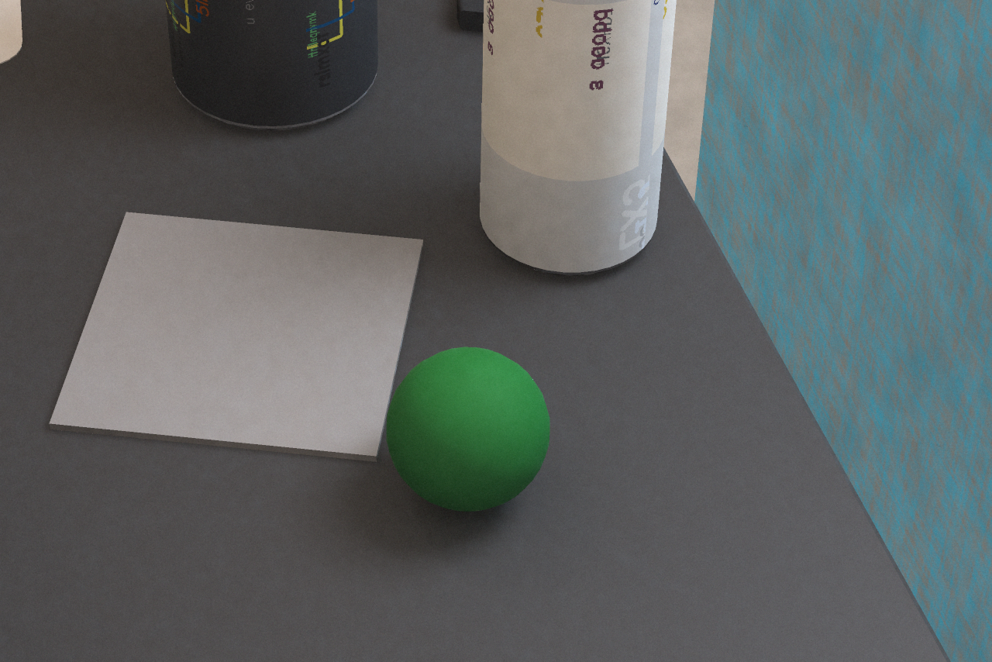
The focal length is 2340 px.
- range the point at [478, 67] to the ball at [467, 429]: 20 centimeters
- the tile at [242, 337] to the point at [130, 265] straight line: 5 centimeters
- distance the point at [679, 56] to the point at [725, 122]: 38 centimeters
